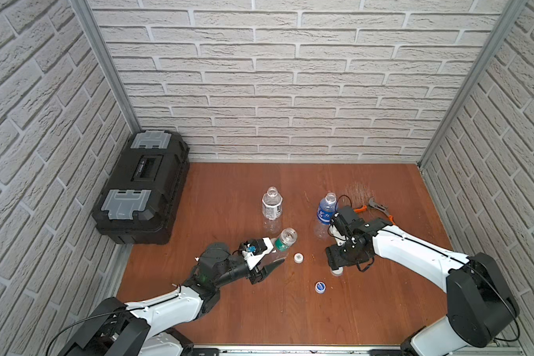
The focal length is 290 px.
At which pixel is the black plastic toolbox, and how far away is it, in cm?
(139, 202), 86.9 cm
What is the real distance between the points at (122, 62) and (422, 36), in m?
0.95
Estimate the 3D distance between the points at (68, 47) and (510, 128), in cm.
124.2
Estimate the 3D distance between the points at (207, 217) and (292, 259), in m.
0.34
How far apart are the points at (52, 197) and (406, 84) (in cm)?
112.5
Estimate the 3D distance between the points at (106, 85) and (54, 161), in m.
0.36
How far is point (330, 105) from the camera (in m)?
1.07
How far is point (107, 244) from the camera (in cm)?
96.6
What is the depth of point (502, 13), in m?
0.81
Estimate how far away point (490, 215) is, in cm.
88.5
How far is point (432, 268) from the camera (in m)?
0.51
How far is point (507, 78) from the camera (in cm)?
82.7
